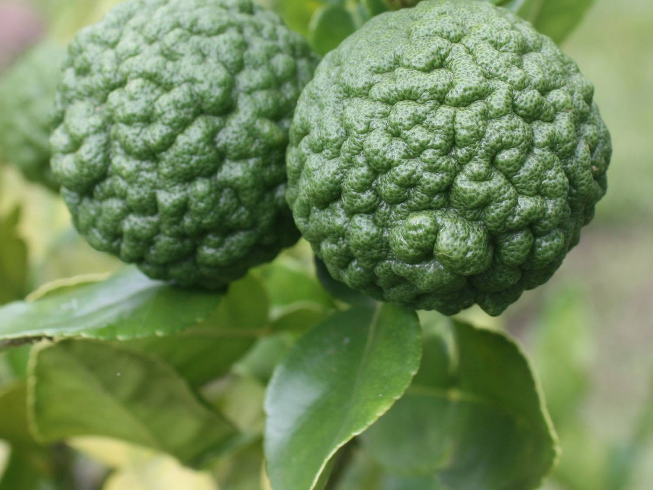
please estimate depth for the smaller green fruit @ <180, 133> 270 millimetres
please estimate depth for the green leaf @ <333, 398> 276 millimetres
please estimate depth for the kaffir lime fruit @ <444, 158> 250 millimetres
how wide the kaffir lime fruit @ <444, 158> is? 58 millimetres
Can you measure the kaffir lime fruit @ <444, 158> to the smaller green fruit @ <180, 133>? 54 millimetres
